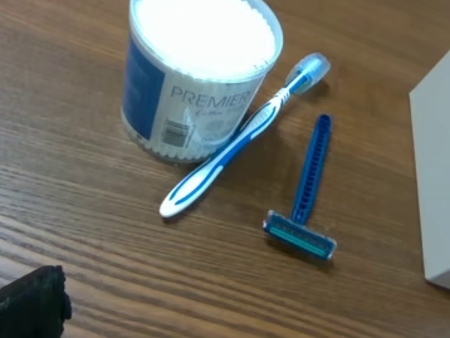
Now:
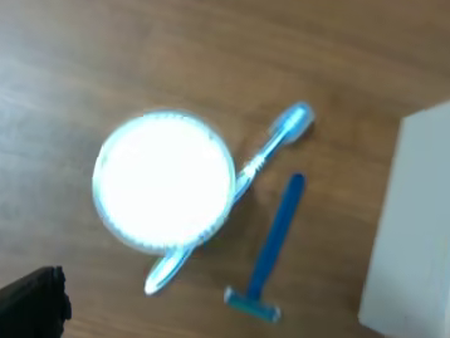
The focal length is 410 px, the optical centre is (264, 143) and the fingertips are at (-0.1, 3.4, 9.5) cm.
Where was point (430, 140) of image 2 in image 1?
out of view
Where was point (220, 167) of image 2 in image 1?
[264, 29]
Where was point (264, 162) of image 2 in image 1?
[289, 96]
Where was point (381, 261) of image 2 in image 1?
[434, 205]
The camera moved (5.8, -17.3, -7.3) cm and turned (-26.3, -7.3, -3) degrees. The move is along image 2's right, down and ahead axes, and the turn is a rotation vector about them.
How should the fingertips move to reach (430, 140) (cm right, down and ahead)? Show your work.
In image 1: out of view, so can't triangulate
Estimated depth: about 31.9 cm
Right of the camera = (x - centre x) * depth / focal length = (430 - 264) * 31.9 / 410 = 12.9 cm
Down from the camera = (y - centre y) * depth / focal length = (140 - 143) * 31.9 / 410 = -0.2 cm
Offset = (right, down, depth) - fingertips = (12.9, -0.2, 31.9) - (-0.1, 3.4, 9.5) = (13.0, -3.6, 22.4) cm
Between the fingers? no
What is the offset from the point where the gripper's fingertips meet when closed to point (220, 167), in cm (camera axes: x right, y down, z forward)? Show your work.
In image 1: (264, 29)
Lens distortion: small
Without the rotation = (264, 29) rotated by (26.3, 7.3, 3) degrees = (339, -225)
Parallax in y = -225 - 167 = -392 px
Pixels from centre = -225 - 143 = -368 px
Depth = (focal length * move down - pixels from centre * move ahead) / parallax = (410 * (-17.3) - (-368) * (-7.3)) / (-392) = (-7093 - 2686.4) / (-392) = -9779.4 / (-392) = 24.9 cm
Right of the camera = (x - centre x) * depth / focal length = (220 - 264) * 24.9 / 410 = -2.7 cm
Down from the camera = (y - centre y) * depth / focal length = (167 - 143) * 24.9 / 410 = 1.5 cm
Offset = (right, down, depth) - fingertips = (-2.7, 1.5, 24.9) - (-0.1, 3.4, 9.5) = (-2.6, -1.9, 15.4) cm
Between the fingers? no
